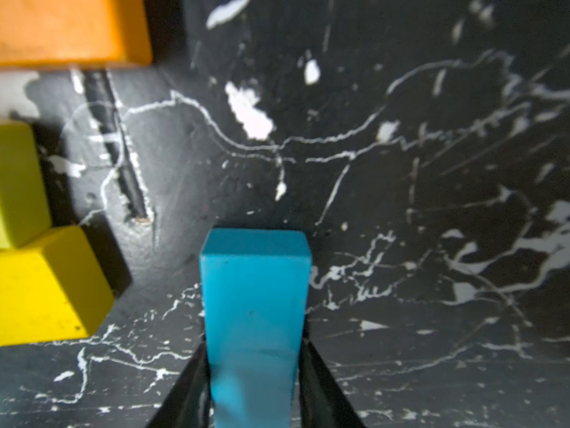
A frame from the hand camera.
The spot at pixel x=116, y=330 lies at roughly 8 centimeters from the camera.
The spot at pixel x=351, y=108 lies at roughly 6 centimeters from the camera.
The spot at pixel x=50, y=335 lies at roughly 6 centimeters from the camera.
The spot at pixel x=317, y=319 lies at roughly 9 centimeters from the camera.
The spot at pixel x=58, y=312 lies at roughly 6 centimeters from the camera.
The spot at pixel x=58, y=376 lies at roughly 9 centimeters from the camera.
